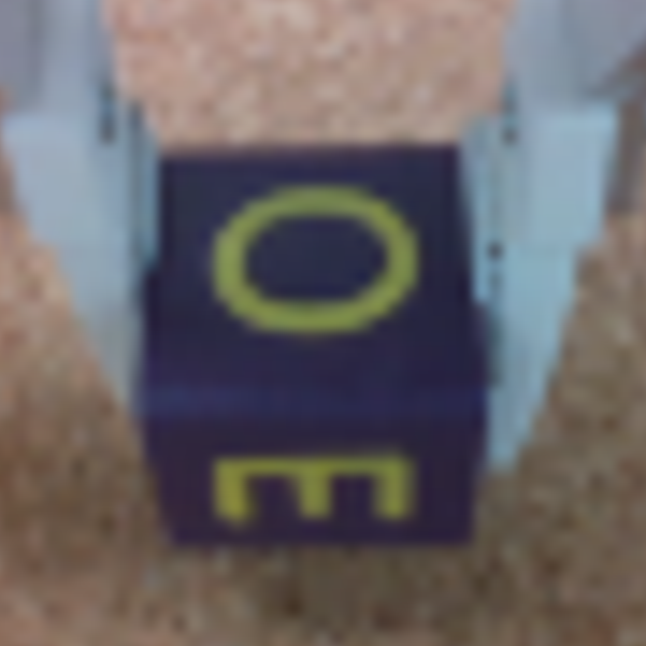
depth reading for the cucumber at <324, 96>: cucumber not found
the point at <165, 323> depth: 16.6 cm
